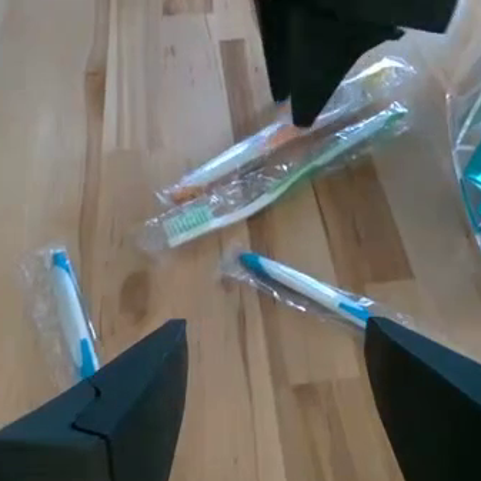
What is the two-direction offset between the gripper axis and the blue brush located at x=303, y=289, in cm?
2.3 to the right, then 4.7 down
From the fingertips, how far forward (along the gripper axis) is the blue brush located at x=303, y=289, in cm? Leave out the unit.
12.8
